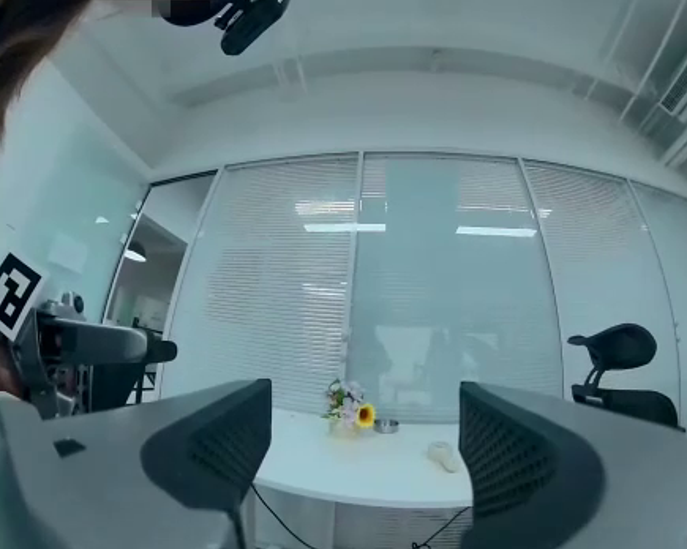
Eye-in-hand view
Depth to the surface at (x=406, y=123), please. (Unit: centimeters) 153.6 centimeters.
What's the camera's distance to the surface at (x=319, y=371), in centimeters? 107.9 centimeters.
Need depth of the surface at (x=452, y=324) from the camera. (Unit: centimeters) 104.8 centimeters.
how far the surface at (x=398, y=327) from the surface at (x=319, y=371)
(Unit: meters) 0.427 meters.
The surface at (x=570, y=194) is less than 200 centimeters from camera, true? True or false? True.
